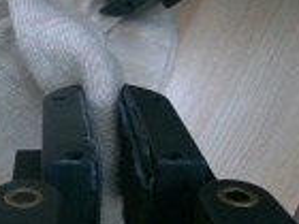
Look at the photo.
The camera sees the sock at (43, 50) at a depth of 106 millimeters.
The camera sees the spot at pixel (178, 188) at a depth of 78 millimeters.
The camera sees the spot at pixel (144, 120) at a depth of 90 millimeters.
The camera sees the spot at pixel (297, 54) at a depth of 215 millimeters.
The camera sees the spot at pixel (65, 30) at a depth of 106 millimeters.
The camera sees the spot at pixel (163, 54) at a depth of 176 millimeters.
